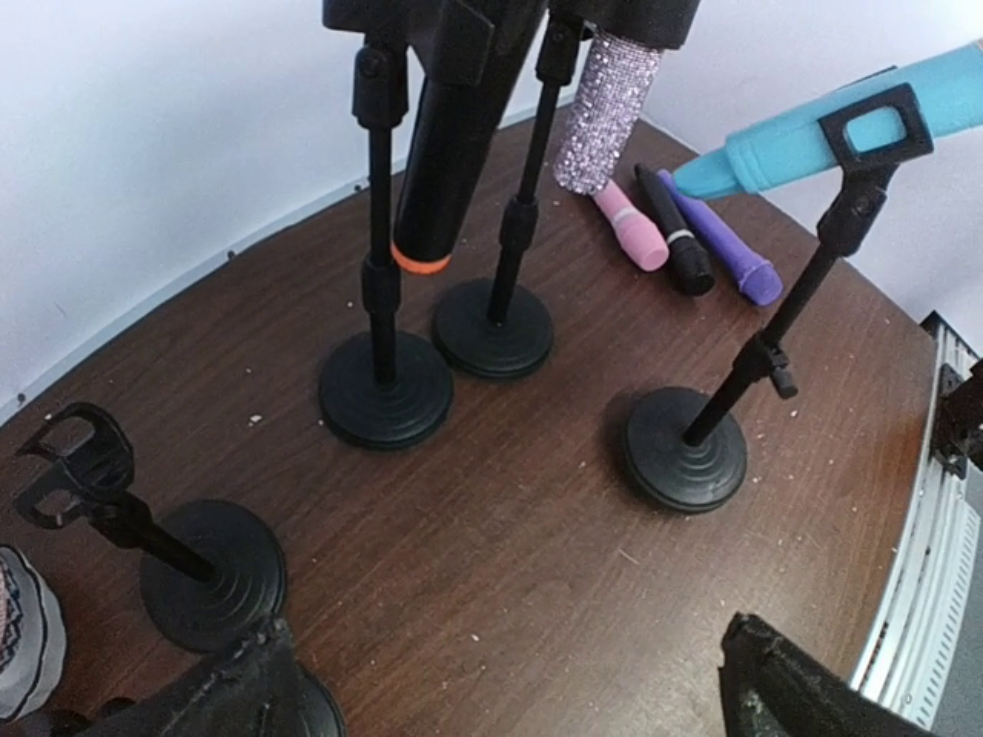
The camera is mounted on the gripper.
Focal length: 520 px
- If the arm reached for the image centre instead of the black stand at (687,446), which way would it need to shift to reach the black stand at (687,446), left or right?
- right
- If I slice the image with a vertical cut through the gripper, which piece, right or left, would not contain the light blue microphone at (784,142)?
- left
